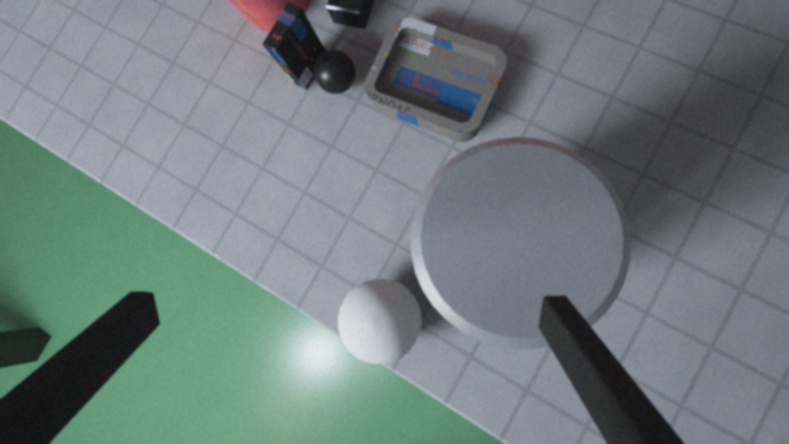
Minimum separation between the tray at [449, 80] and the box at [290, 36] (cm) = 3.9
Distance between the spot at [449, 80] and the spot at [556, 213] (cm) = 15.1
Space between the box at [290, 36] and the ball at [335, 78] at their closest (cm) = 0.5
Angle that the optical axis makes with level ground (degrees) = 78
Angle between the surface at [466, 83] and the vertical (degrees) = 90
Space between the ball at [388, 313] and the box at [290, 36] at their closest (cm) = 14.0
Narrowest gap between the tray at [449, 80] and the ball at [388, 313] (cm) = 9.6
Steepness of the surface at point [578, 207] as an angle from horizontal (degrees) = 0
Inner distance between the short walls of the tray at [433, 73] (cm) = 6.6
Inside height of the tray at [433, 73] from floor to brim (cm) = 0.9
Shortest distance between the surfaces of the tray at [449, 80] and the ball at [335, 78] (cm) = 0.9
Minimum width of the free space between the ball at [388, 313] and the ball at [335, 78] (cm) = 12.4
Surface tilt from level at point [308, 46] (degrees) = 90
